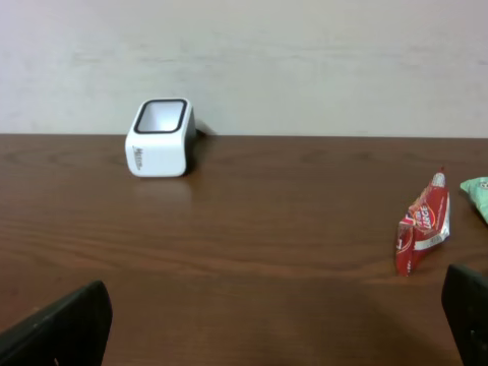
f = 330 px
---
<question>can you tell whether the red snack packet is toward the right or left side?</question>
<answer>right</answer>
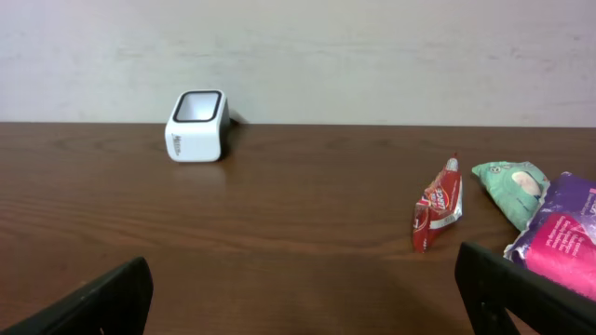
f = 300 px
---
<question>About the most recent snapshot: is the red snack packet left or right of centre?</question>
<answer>right</answer>
